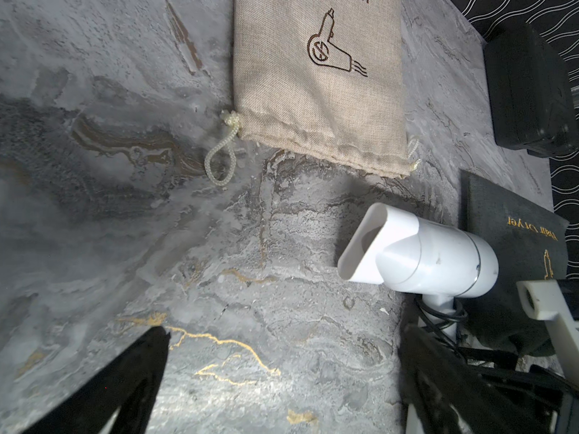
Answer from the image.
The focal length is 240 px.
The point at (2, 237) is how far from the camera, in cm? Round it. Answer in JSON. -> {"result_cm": 12}
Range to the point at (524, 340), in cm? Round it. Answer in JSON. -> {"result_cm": 30}
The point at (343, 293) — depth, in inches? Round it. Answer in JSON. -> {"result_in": 9}
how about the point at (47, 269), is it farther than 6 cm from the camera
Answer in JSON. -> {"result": true}
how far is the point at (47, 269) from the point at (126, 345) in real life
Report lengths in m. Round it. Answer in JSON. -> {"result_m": 0.06}
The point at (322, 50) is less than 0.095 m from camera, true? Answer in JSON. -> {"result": false}
